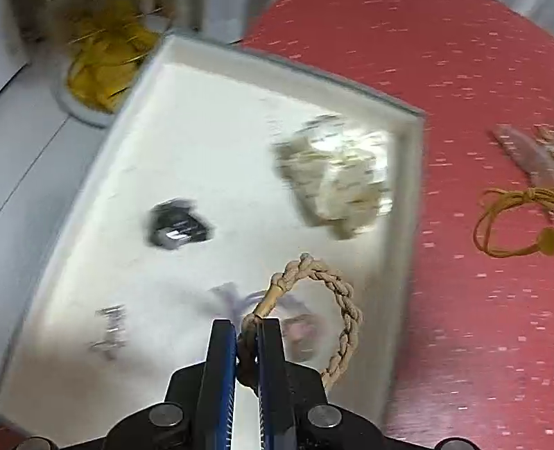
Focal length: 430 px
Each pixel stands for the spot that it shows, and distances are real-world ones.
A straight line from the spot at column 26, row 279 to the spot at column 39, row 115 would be 40.5 centimeters long.
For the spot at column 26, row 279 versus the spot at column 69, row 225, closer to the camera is the spot at column 69, row 225.
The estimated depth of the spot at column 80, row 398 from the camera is 21.6 centimeters.
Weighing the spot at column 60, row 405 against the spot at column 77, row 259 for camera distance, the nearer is the spot at column 60, row 405.
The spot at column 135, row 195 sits 27.2 centimeters from the camera.
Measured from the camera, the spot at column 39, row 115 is 89.5 centimeters away.
